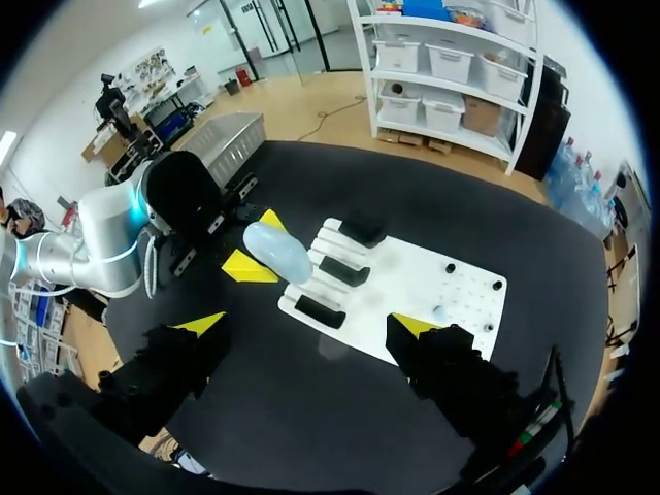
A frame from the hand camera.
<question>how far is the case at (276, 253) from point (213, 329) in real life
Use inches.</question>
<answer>2.4 in</answer>
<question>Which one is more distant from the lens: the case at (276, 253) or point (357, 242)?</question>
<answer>point (357, 242)</answer>
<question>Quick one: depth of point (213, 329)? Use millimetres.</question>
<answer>90 mm</answer>
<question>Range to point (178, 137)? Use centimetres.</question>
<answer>281.7 cm</answer>
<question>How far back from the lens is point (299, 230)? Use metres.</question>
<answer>0.350 m</answer>
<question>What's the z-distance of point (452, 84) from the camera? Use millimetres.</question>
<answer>865 mm</answer>
